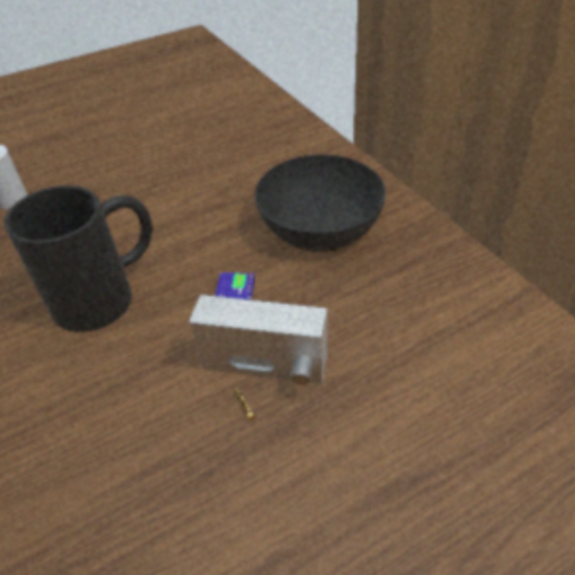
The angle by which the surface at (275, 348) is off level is 89°.
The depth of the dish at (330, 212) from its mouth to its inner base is 34 mm.
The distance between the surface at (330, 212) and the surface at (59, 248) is 247 mm.
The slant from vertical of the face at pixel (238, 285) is 90°.
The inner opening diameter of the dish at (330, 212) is 113 mm.
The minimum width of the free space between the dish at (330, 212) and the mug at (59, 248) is 89 mm.
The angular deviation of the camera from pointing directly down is 45°.
